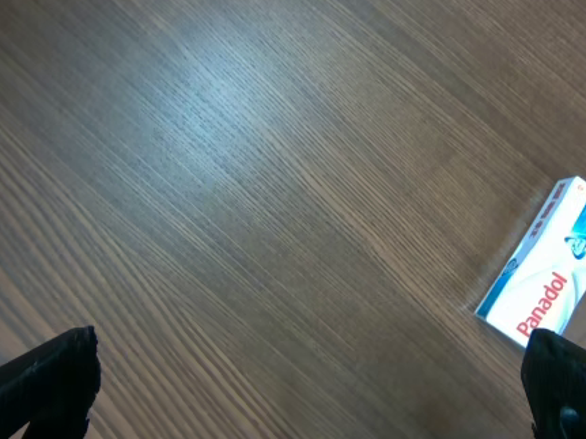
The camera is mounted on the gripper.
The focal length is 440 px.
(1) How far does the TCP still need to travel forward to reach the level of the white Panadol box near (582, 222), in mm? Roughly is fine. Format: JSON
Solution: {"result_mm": 191}
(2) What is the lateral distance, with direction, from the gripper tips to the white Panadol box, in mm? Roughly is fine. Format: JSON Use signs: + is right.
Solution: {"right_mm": 185}
